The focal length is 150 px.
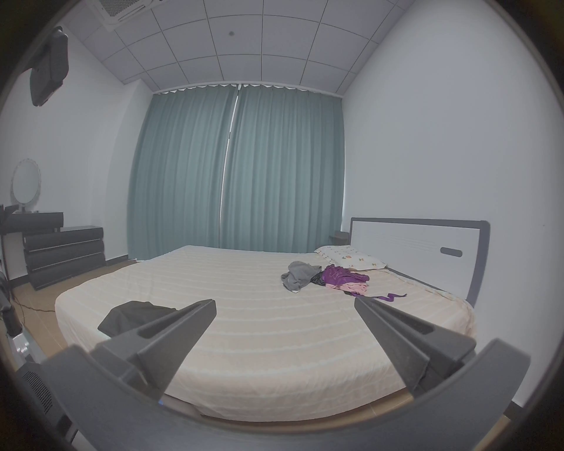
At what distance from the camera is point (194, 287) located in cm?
68.8

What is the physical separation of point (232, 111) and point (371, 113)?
1851mm

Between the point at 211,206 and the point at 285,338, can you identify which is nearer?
the point at 285,338

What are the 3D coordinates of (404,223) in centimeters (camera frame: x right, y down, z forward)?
(93.8, -1.9, 96.5)

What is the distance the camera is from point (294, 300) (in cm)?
67.8

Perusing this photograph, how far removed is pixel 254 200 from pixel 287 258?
0.909m

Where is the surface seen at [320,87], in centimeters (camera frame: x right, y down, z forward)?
(60.4, -217.4, 184.4)

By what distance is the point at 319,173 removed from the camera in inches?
79.05

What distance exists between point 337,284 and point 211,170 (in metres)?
1.960

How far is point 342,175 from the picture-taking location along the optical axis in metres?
2.043

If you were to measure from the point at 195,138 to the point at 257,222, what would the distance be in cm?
152.6

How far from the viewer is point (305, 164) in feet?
6.487

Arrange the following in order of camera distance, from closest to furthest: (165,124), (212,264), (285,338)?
(285,338)
(212,264)
(165,124)

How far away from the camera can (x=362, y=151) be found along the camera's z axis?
5.232 ft

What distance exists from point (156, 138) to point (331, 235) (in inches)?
121.53

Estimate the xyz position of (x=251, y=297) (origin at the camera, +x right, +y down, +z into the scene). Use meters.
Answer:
(-0.145, 0.340, 0.675)

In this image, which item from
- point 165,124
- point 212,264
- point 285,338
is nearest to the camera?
point 285,338

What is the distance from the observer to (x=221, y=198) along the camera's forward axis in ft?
6.218

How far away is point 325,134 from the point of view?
6.523 ft

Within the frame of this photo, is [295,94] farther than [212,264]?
Yes

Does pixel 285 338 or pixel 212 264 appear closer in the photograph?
pixel 285 338

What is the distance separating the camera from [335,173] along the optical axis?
2.031m

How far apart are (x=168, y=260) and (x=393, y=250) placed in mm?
1813
